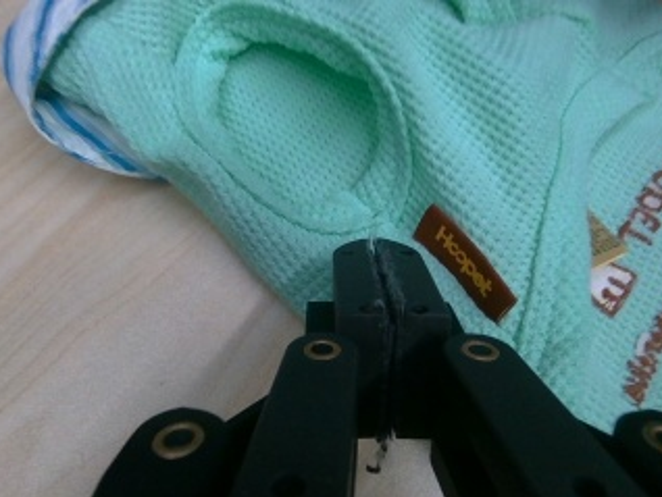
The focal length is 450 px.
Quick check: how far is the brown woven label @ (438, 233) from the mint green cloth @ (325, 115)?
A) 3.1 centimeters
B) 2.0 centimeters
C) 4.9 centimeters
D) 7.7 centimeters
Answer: C
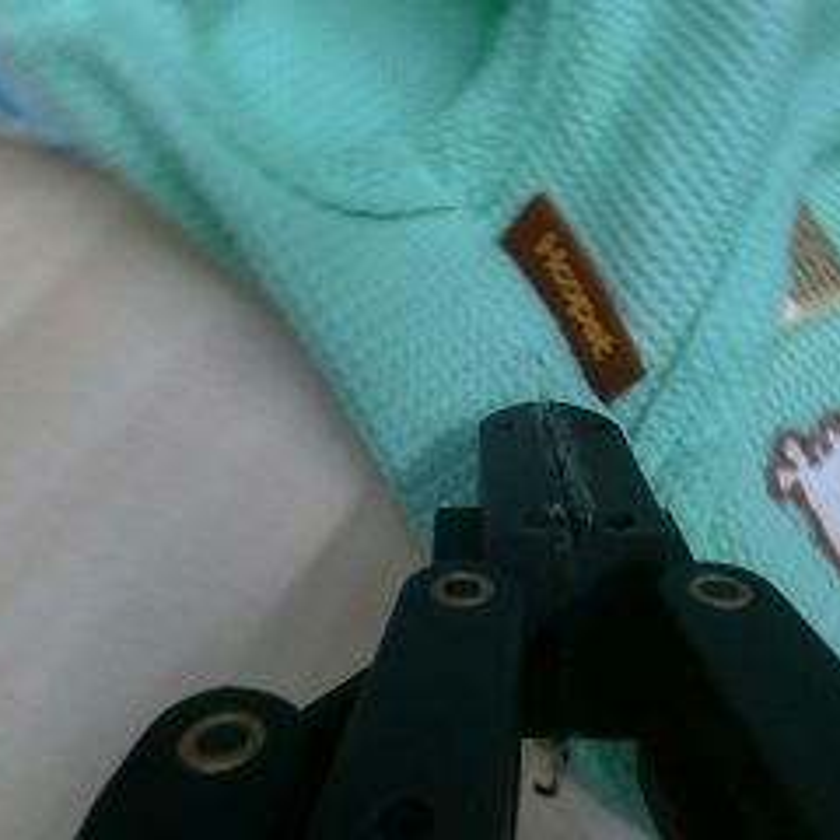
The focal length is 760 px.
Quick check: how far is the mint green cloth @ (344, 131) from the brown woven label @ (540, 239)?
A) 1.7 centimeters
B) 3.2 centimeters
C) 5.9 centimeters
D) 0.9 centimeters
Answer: B
